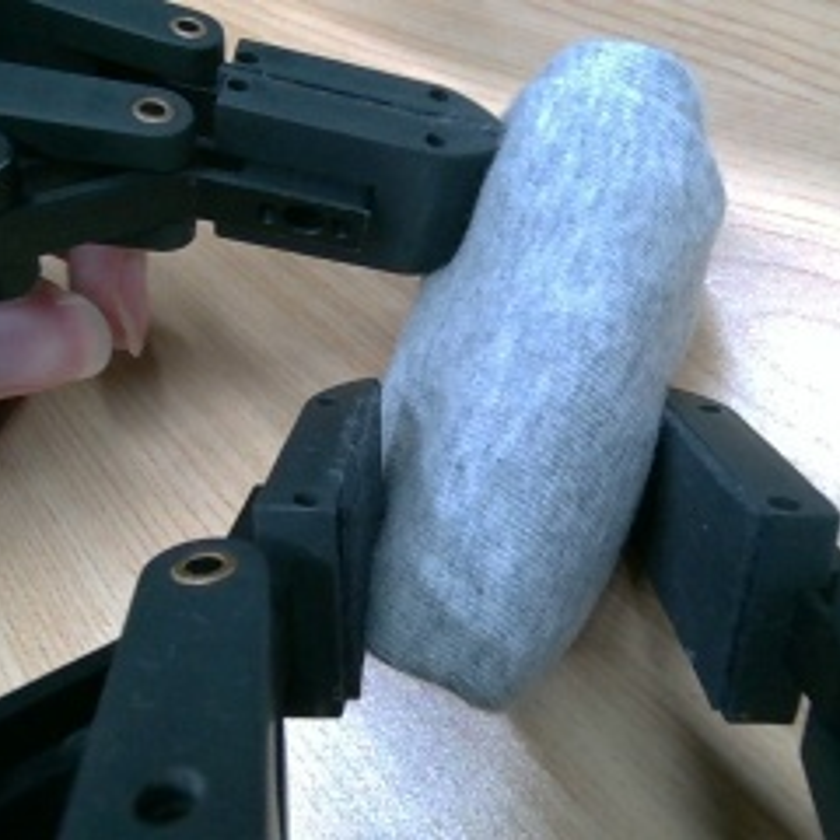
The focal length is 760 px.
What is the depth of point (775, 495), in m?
0.068
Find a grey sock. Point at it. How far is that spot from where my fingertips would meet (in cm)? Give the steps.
Where the fingertips would meet: pixel (506, 463), depth ≈ 11.2 cm
Grey sock: pixel (554, 316), depth ≈ 8.0 cm
Forward = object depth - fingertip depth = 8.0 - 11.2 = -3.2 cm
Right of the fingertips ≈ 0.3 cm
Down from the fingertips ≈ -1.7 cm
Distance = √(forward² + right² + down²) = √((-3.2)² + 0.3² + (-1.7)²) = 3.6 cm
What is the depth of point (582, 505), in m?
0.079
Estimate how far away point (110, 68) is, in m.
0.113
